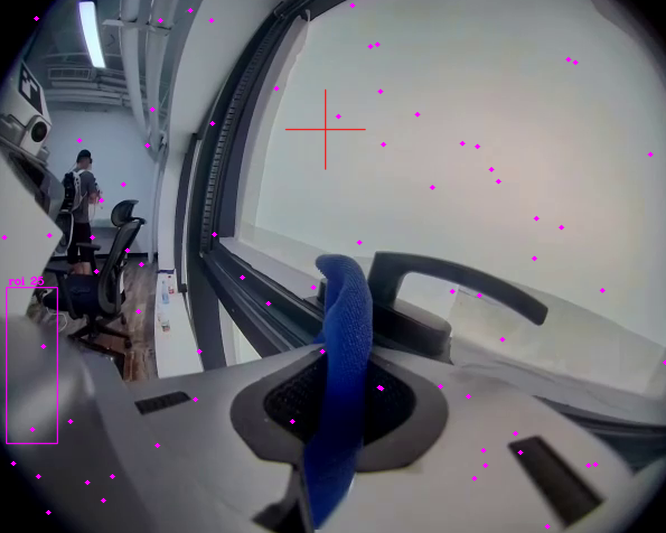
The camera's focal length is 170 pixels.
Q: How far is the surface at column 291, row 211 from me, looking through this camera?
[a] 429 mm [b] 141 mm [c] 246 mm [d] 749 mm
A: c
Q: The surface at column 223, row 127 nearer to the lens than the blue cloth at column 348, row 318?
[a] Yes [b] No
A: b
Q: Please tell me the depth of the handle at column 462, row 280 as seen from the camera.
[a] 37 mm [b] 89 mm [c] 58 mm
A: b
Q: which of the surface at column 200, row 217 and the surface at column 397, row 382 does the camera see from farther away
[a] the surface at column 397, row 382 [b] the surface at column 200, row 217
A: b
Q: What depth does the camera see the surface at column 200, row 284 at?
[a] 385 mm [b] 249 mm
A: a
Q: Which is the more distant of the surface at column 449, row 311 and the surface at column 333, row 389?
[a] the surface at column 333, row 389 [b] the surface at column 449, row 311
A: b
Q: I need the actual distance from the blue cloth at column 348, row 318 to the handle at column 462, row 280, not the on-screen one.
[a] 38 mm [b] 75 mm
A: b
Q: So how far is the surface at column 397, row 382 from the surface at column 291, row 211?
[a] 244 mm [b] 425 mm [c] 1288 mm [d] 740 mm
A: a
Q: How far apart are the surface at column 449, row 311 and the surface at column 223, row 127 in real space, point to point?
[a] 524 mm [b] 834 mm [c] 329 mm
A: a
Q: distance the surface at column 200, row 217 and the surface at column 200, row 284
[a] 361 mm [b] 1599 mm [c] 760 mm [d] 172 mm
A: d
